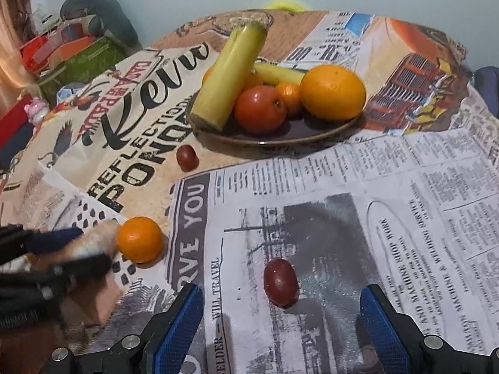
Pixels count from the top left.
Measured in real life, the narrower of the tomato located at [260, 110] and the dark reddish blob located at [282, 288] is the dark reddish blob.
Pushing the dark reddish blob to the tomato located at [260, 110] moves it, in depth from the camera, farther
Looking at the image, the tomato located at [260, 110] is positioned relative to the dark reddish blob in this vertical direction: up.
